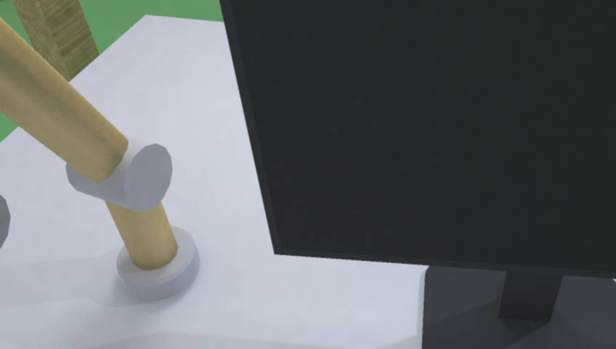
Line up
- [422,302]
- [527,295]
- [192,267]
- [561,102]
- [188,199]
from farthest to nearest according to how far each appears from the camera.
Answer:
[188,199]
[192,267]
[422,302]
[527,295]
[561,102]

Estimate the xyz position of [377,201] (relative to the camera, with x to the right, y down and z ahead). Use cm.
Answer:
(6.6, 2.5, 56.7)

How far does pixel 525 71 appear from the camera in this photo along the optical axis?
448mm

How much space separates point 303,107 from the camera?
50.7 centimetres

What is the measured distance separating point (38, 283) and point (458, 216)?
1.843 ft

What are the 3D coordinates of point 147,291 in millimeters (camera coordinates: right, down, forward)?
(-198, 144, 737)

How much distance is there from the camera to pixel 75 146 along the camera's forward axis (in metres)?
0.57

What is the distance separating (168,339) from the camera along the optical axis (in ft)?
2.32

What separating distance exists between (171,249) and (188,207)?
0.13 m

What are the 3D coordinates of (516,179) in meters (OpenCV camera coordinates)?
(0.181, 0.005, 0.520)

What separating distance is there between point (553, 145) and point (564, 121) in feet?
0.08

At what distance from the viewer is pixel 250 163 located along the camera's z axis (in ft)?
3.05

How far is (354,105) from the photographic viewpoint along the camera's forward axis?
1.629 feet

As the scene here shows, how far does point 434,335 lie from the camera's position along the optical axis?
663 mm

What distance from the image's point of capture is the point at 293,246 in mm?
634

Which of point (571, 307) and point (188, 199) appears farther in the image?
point (188, 199)

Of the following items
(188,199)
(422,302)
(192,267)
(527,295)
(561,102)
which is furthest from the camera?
(188,199)

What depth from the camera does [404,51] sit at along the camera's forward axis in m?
0.46

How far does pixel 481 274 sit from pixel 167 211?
1.463 feet

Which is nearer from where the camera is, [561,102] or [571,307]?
[561,102]

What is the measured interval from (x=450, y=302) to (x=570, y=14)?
381 millimetres

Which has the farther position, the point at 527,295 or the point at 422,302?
the point at 422,302

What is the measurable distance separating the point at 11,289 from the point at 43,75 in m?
0.40
